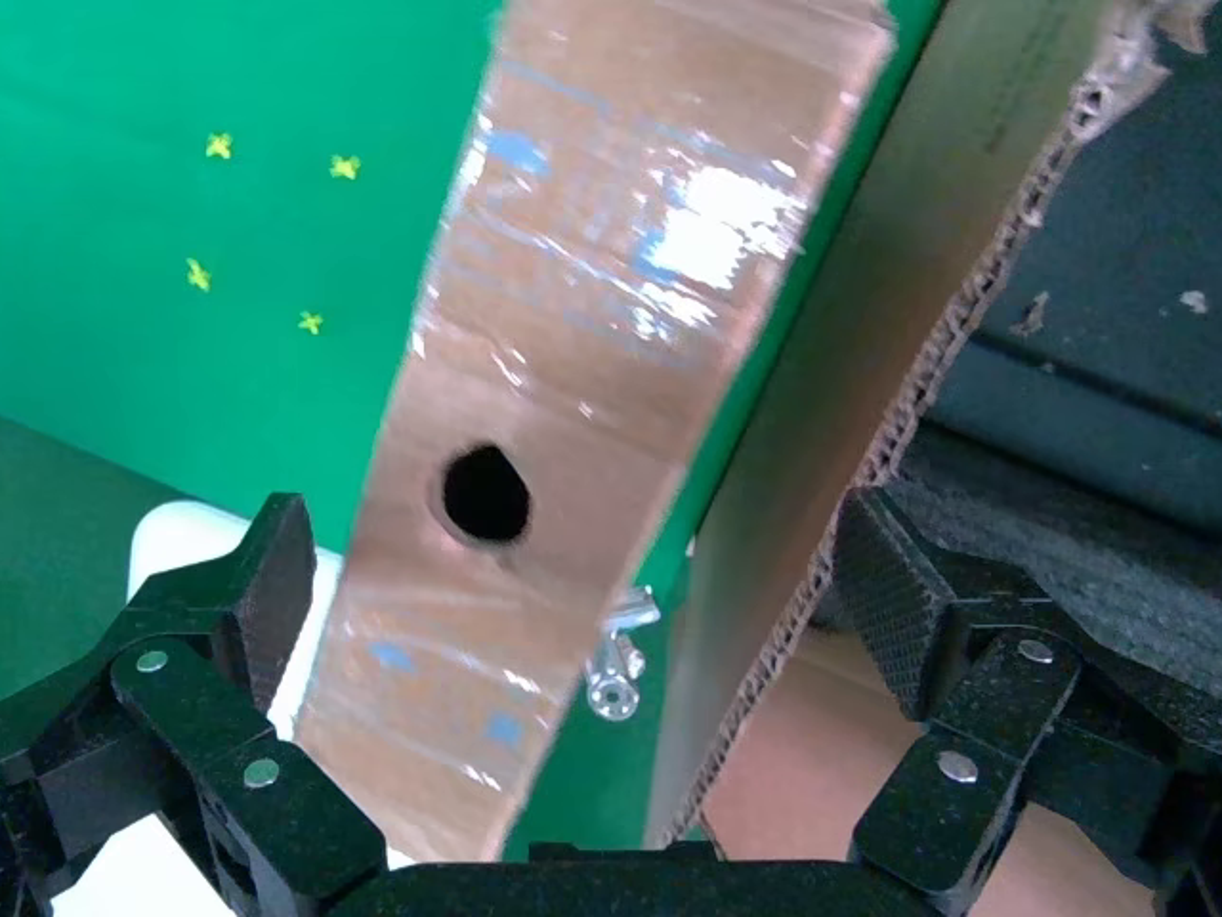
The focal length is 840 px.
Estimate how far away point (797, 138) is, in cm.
11.5
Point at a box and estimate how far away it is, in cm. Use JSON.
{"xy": [671, 106], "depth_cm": 11.7}
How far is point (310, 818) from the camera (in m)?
0.077
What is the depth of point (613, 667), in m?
0.447
